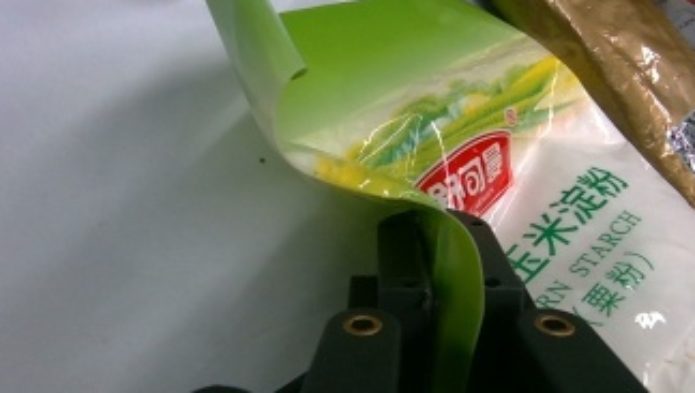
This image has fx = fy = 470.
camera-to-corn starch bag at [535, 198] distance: 0.109 m.
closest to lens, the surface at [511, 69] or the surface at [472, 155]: The surface at [472, 155].
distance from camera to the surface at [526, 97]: 0.124 m.
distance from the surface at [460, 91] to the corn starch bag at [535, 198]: 0.032 m.
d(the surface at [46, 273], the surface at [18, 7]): 0.066 m.
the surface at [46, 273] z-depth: 0.098 m.
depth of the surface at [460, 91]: 0.114 m.
